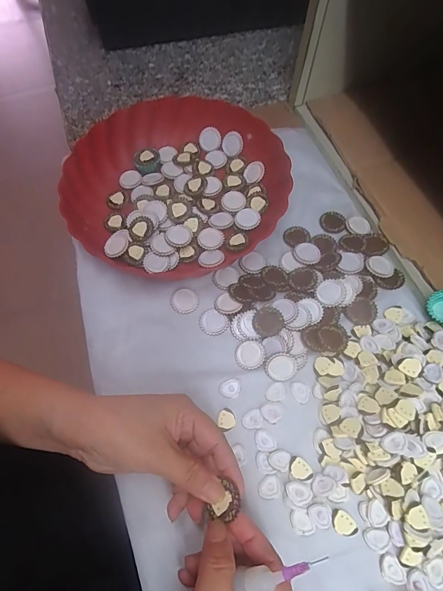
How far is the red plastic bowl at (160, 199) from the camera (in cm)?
39.4
